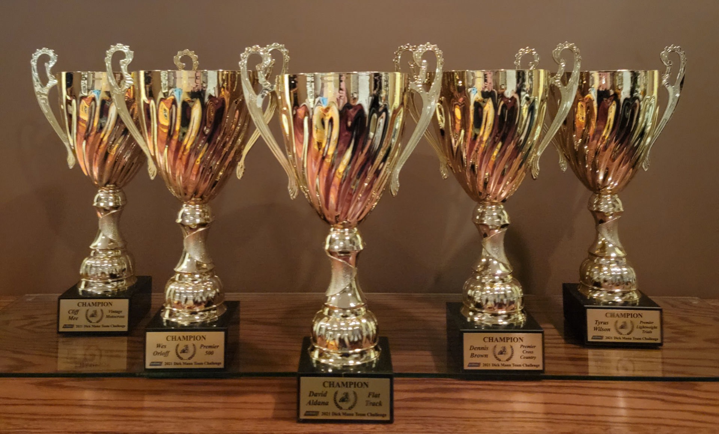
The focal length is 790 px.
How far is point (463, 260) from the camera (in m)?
1.315
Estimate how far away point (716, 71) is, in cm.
126.5
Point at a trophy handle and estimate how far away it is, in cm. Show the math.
Position in the image: (259, 100)
Edges: (256, 46), (290, 197)
Size in the image = √((290 - 256)² + (197 - 46)²) = 155 px
Real size ≈ 17.0 cm
Depth = focal length · real size / size in the image = 790 · 17.0 / 155 = 86.6 cm
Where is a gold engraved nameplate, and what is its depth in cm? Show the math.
Position in the image: (345, 398)
Edges: (298, 397), (391, 399)
Size in the image = √((391 - 298)² + (399 - 397)²) = 93 px
Real size ≈ 10.0 cm
Depth = focal length · real size / size in the image = 790 · 10.0 / 93 = 84.9 cm
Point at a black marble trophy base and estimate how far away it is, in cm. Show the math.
Position in the image: (612, 321)
Edges: (564, 311), (662, 331)
Size in the image = √((662 - 564)² + (331 - 311)²) = 100 px
Real size ≈ 13.0 cm
Depth = focal length · real size / size in the image = 790 · 13.0 / 100 = 102.7 cm
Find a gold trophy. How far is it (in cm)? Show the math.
Position in the image: (343, 196)
Edges: (341, 72), (346, 417)
Size in the image = √((346 - 341)² + (417 - 72)²) = 345 px
Real size ≈ 37.5 cm
Depth = focal length · real size / size in the image = 790 · 37.5 / 345 = 85.9 cm
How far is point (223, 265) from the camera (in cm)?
132.1
